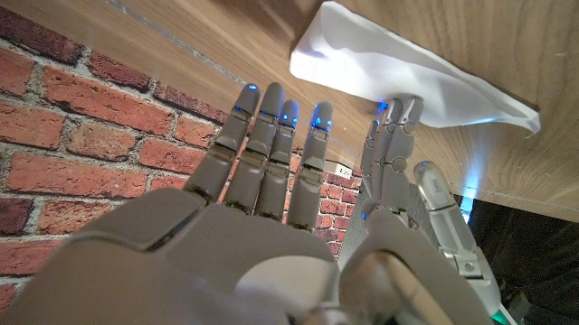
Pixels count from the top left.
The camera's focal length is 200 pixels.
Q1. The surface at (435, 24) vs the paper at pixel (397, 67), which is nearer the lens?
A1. surface at (435, 24)

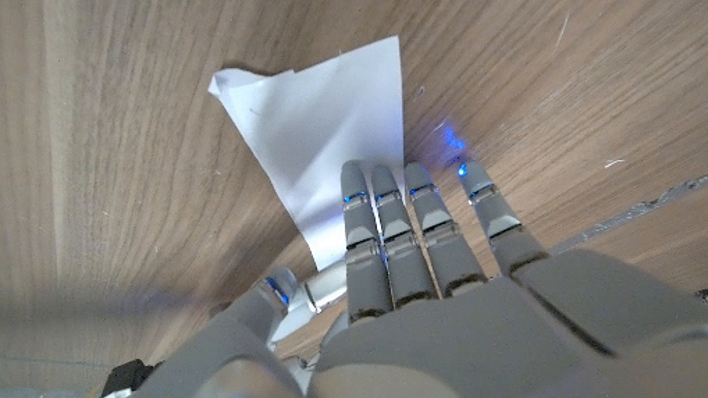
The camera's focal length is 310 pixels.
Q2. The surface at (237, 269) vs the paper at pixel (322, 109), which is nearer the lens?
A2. paper at pixel (322, 109)

